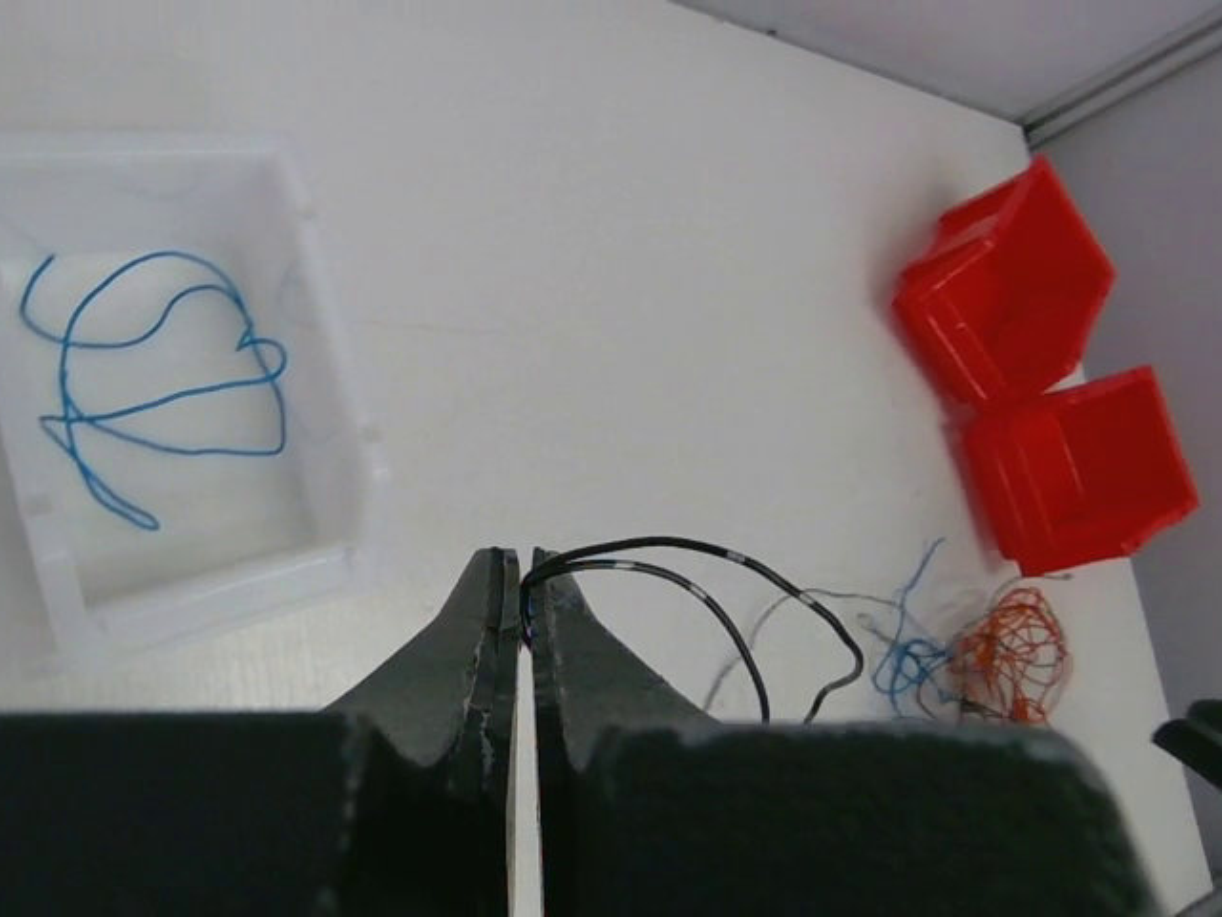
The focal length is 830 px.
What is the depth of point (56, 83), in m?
0.354
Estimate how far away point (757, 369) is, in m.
0.534
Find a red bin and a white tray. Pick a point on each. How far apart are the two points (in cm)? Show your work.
Red bin: pixel (1079, 469), depth ≈ 69.4 cm
White tray: pixel (94, 199), depth ≈ 30.1 cm
Gap across the image ≈ 62.9 cm
Depth gap = 69.4 − 30.1 = 39.3 cm
Straight-line distance = √(gap across the image² + depth gap²) = √(62.9² + 39.3²) = 74.2 cm
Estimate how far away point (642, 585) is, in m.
0.452
